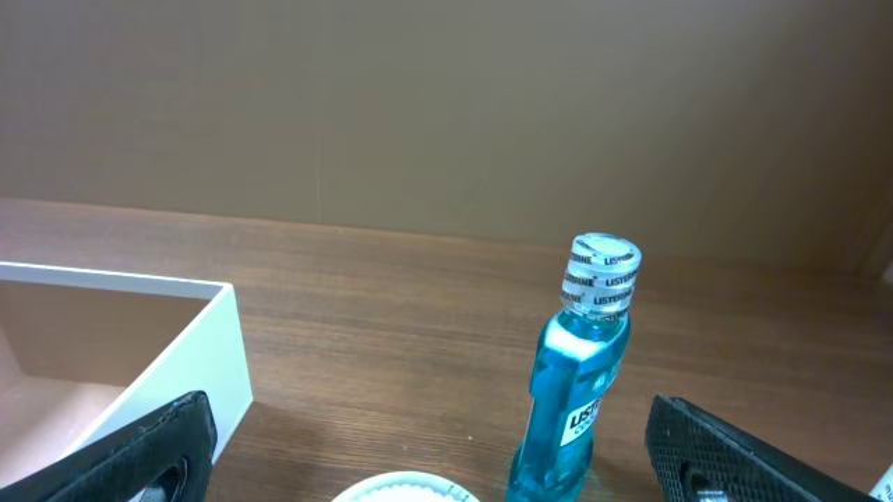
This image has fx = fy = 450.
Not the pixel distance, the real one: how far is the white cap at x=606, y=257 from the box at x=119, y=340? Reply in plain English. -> Approximately 0.335m.
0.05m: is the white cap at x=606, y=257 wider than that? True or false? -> false
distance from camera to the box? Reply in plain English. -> The depth is 0.323m.
